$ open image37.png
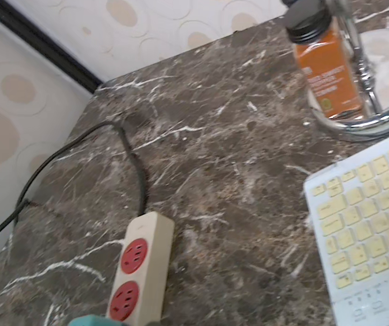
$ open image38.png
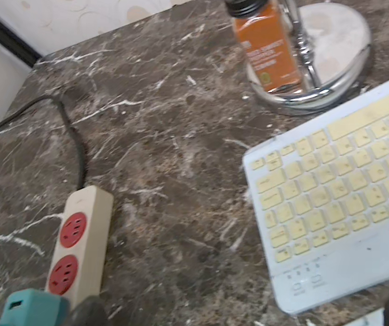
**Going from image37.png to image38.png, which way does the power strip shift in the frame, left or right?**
Left

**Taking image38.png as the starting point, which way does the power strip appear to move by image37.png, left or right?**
Right

